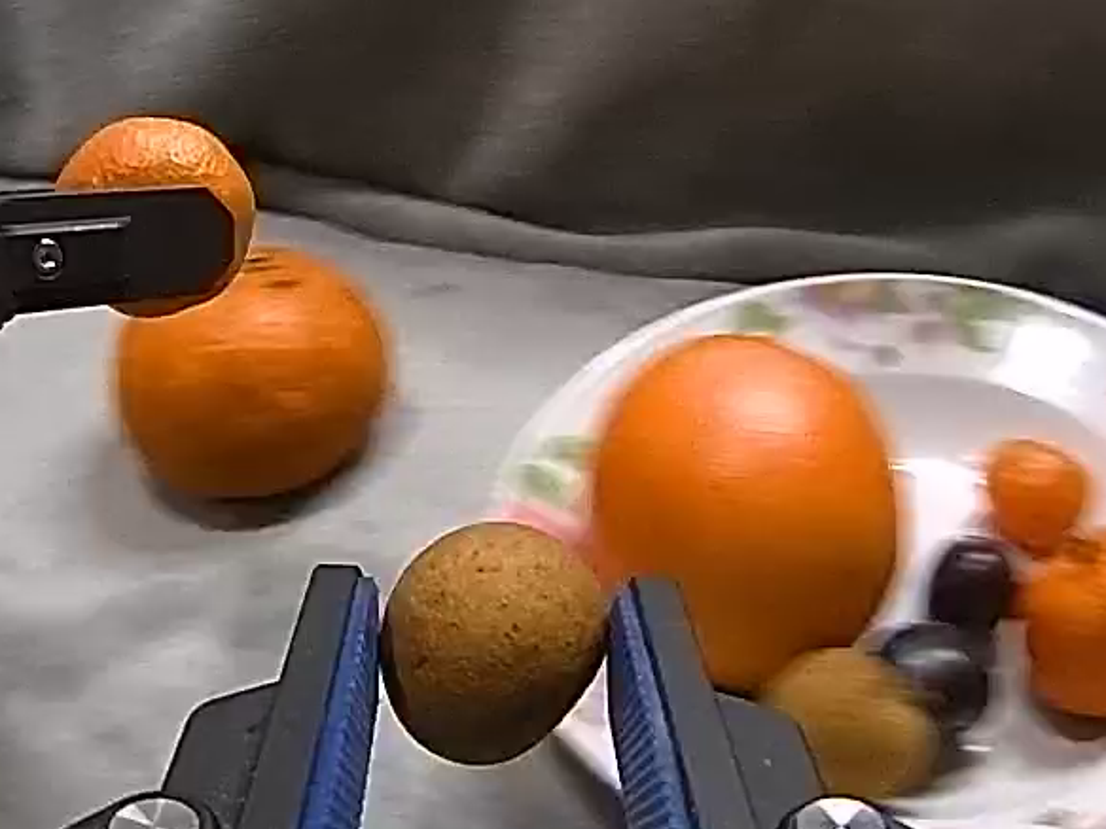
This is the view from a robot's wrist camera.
> Stretching a string straight from the camera to each, which of the loose orange at (250, 373) or the brown kiwi needs more string?
the loose orange
> If the loose orange at (250, 373) had been mistakenly moved to exactly where the brown kiwi is, which way would it need to go back in the image, left or right?
left
> If you cropped rows off the bottom of the photo one at a time, which of the loose orange at (250, 373) or the brown kiwi would disappear first?
the brown kiwi
> To make the brown kiwi bump the loose orange at (250, 373) by a sideways shove, should the shove go leftward or rightward, as the camera sees it?
leftward
> If the gripper always grabs whichever remaining object is closest to the camera, would it grab the loose orange at (250, 373) earlier than the brown kiwi?
no
